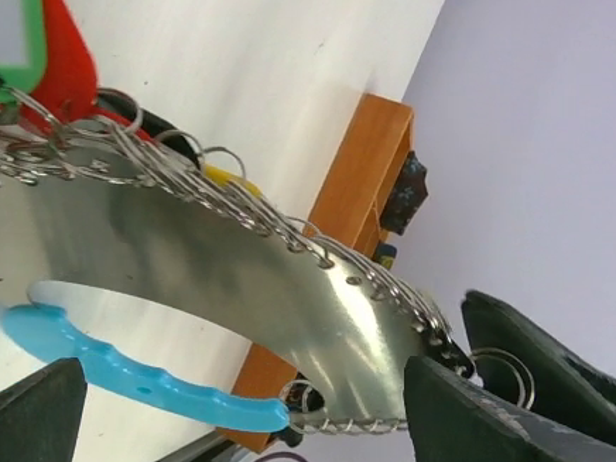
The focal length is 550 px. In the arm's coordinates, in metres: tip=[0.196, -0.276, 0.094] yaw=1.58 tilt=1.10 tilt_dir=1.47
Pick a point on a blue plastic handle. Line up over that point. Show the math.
Blue plastic handle: at (40, 328)
Spot straight below the gripper: (38, 277)
Error right in the image ≈ -0.006 m
Error up in the image ≈ -0.022 m
Image right, in the arm's axes = (cos(yaw), sin(yaw)) = (cos(1.58), sin(1.58)) = (-0.009, 1.000)
Image up, in the arm's axes = (-sin(yaw), cos(yaw)) = (-1.000, -0.009)
Move = error right × image right + error up × image up = -0.006 × (-0.009, 1.000) + (-0.022) × (-1.000, -0.009) = (0.022, -0.006) m
New position = tip + move = (0.196, -0.276) + (0.022, -0.006) = (0.218, -0.282) m
Distance to move = √(0.022² + (-0.006)²) = 0.023 m
Lined up to begin with (within 0.02 m)? 0.023 ≥ 0.02, so no
